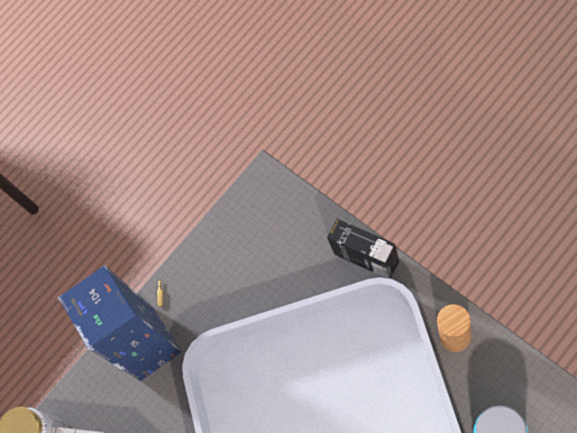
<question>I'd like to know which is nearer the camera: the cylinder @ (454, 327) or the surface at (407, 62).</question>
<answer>The cylinder @ (454, 327)</answer>
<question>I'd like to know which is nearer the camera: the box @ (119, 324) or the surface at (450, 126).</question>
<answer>The box @ (119, 324)</answer>
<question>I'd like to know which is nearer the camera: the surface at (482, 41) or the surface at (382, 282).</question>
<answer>The surface at (382, 282)</answer>
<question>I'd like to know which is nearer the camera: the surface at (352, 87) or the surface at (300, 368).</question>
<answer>The surface at (300, 368)</answer>
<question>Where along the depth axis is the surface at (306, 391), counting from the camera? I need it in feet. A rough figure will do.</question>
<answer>Approximately 4 ft</answer>
